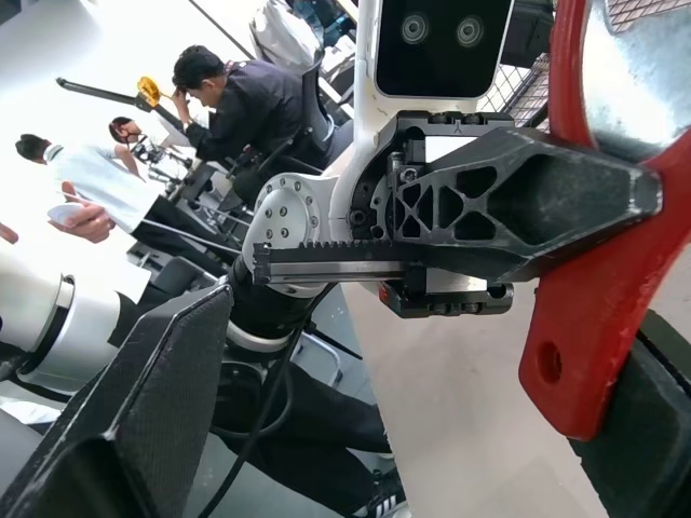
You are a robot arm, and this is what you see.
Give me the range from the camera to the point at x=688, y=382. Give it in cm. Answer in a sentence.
The depth is 6.1 centimetres.
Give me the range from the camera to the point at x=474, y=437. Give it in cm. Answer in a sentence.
The depth is 22.9 centimetres.
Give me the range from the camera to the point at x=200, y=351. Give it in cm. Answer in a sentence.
The depth is 8.2 centimetres.
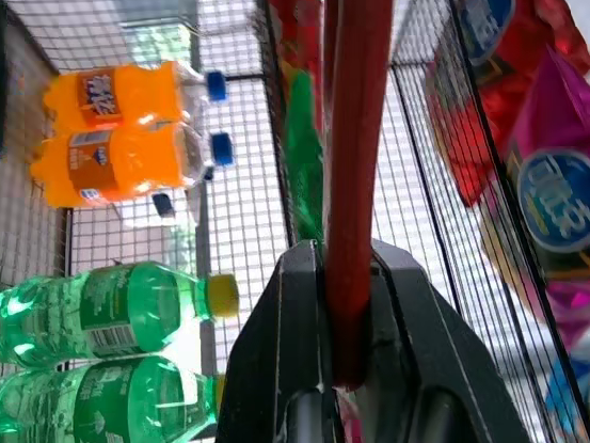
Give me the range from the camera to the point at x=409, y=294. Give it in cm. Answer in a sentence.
The depth is 7.1 centimetres.
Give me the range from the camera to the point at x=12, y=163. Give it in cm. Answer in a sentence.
The depth is 33.7 centimetres.
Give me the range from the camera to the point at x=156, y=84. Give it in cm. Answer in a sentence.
The depth is 40.6 centimetres.
